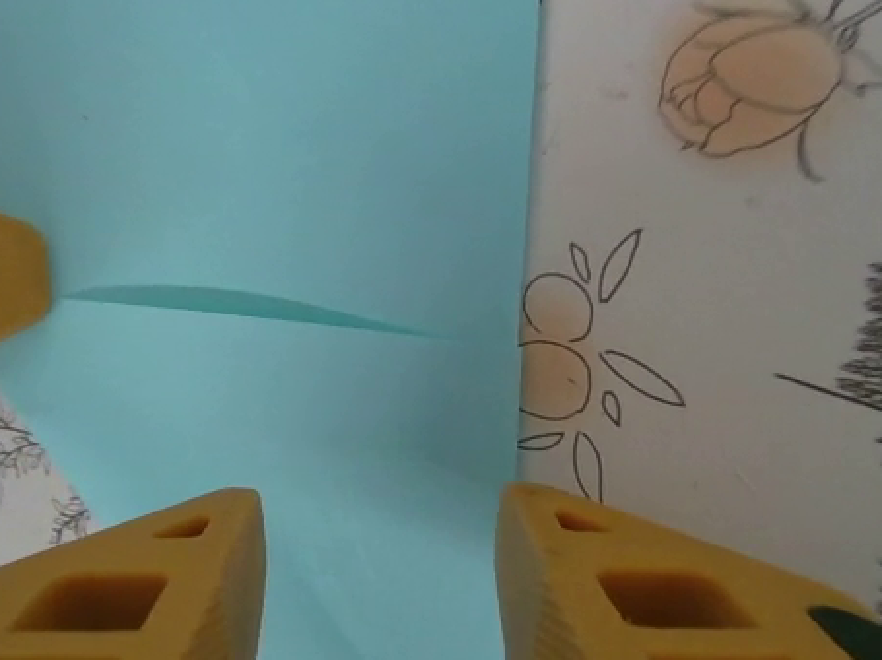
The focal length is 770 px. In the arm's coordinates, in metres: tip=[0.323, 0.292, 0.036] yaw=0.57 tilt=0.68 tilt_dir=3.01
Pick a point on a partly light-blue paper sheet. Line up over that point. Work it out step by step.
Partly light-blue paper sheet: at (247, 68)
Where the gripper would land: (451, 479)
Offset right in the image: about -0.035 m
Offset up in the image: about 0.062 m
Image right, in the arm's axes = (cos(yaw), sin(yaw)) = (cos(0.57), sin(0.57)) = (0.842, 0.540)
Image up, in the arm's axes = (-sin(yaw), cos(yaw)) = (-0.540, 0.842)
Move = offset right * image right + offset up * image up = -0.035 * (0.842, 0.540) + 0.062 * (-0.540, 0.842) = (-0.063, 0.033) m
New position = tip + move = (0.323, 0.292) + (-0.063, 0.033) = (0.260, 0.325) m
Length of the move = sqrt((-0.063)^2 + 0.033^2) = 0.071 m
Already lined up (within 0.02 m)? 0.071 >= 0.02, so no
